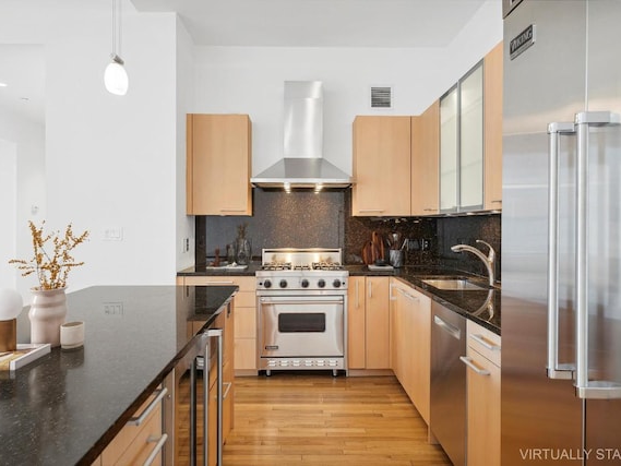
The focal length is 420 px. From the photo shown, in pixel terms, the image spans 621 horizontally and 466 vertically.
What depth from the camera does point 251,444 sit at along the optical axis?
8.32 feet

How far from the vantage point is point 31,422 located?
2.74 ft

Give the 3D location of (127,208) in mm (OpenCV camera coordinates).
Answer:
(-1524, -199, 3498)

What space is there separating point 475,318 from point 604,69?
3.71ft

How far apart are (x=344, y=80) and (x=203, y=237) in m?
2.10

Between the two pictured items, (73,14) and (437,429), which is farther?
(73,14)

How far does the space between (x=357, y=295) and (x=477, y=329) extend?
183cm

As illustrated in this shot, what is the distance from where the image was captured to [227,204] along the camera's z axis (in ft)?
12.5

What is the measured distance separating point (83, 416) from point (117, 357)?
15.5 inches

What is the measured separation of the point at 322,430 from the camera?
8.89 feet

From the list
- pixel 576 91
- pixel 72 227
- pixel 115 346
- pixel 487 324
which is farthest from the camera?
pixel 72 227

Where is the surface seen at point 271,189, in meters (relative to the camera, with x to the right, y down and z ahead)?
(-0.39, -0.43, 4.19)

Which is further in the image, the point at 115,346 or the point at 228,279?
the point at 228,279

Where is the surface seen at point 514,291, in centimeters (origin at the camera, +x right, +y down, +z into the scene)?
(66, 19, 137)

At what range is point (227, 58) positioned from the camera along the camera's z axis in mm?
4148

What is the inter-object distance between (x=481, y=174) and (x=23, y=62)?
4.30 m

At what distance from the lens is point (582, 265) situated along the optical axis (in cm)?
100

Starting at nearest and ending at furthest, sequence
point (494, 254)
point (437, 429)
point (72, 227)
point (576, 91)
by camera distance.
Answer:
point (576, 91) → point (437, 429) → point (494, 254) → point (72, 227)

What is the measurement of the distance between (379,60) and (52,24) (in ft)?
9.52

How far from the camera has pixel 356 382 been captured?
141 inches

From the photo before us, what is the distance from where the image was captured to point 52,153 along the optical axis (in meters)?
3.46

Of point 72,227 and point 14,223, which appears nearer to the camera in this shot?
point 72,227

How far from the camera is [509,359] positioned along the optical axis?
1.42 meters
